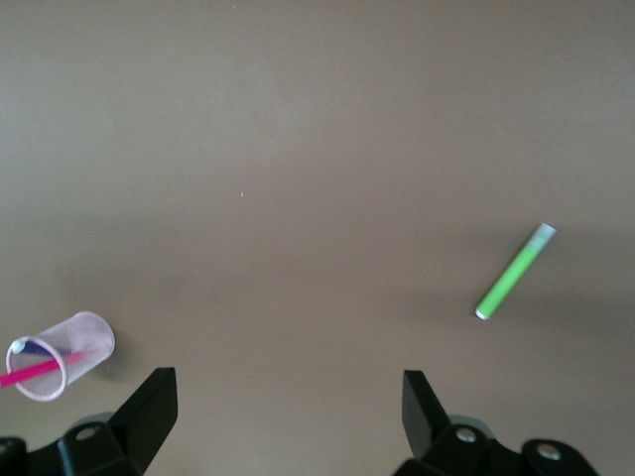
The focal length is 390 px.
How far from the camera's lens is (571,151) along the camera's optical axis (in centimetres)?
41.8

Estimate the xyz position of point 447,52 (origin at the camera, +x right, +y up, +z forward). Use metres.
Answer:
(0.141, 0.207, 0.420)

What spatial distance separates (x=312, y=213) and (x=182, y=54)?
0.840 feet

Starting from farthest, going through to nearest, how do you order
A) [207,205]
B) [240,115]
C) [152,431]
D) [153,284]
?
[153,284]
[207,205]
[240,115]
[152,431]

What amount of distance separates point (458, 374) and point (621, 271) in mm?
225

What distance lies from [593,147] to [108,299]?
66.6 centimetres

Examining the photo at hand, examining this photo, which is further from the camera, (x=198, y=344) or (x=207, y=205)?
(x=198, y=344)

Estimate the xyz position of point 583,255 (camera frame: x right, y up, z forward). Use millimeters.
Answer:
(305, -18, 439)

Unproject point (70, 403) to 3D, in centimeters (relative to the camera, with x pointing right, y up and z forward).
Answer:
(-41.7, -27.4, 63.6)

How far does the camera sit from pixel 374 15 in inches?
16.74

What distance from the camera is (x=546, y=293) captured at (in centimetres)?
45.6

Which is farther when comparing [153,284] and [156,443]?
[153,284]

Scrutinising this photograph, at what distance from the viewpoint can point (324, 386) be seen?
1.771 feet

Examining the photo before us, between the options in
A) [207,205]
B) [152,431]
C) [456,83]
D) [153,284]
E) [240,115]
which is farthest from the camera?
[153,284]

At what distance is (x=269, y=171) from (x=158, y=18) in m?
0.232

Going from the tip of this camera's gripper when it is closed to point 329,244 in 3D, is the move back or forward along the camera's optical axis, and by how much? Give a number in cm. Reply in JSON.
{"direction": "forward", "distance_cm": 32.9}

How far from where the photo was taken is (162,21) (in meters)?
0.470

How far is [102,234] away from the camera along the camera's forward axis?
55.2 cm

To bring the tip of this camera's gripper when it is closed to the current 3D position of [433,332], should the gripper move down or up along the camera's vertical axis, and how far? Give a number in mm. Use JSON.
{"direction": "down", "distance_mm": 60}

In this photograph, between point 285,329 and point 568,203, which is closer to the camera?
point 568,203

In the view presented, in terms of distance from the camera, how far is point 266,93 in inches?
18.33

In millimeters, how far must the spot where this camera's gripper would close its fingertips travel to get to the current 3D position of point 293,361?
394

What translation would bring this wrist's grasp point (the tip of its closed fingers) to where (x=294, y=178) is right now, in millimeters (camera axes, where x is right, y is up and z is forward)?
(-22, 136, 319)

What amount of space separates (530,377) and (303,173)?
38.6cm

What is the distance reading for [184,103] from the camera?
0.487 m

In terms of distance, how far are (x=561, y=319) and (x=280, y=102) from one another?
430 millimetres

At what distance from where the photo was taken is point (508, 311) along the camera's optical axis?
1.541 feet
